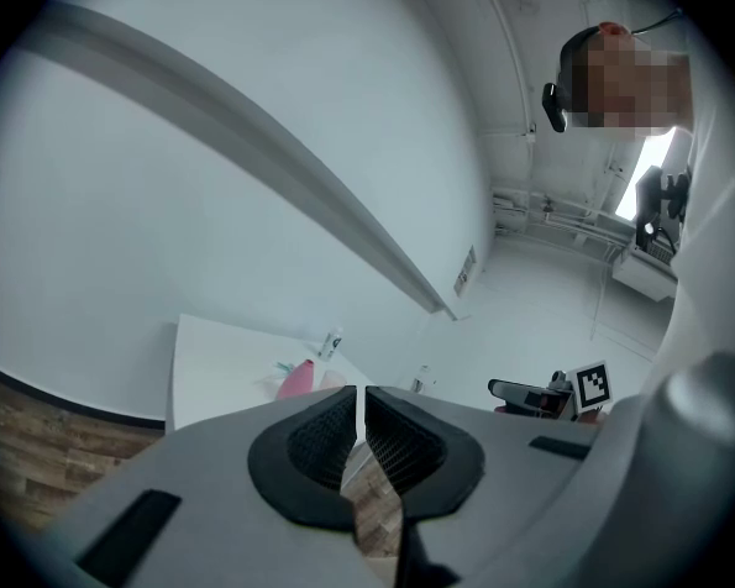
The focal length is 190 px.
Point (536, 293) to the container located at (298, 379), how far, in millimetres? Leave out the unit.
3057
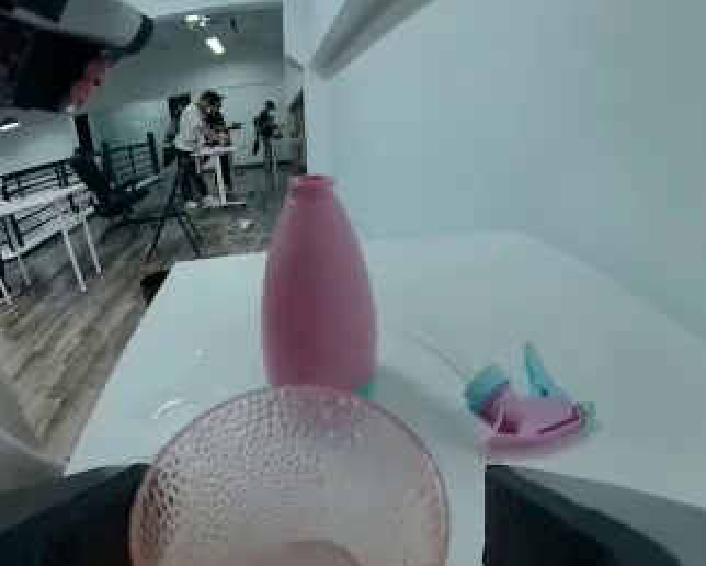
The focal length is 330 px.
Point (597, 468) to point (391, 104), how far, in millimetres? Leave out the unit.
1511
